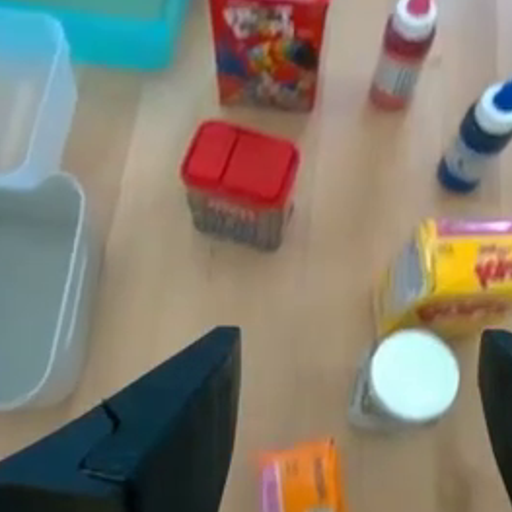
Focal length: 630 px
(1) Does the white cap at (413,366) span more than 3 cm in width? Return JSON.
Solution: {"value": true}
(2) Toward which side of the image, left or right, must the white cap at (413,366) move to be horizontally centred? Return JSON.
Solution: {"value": "left"}
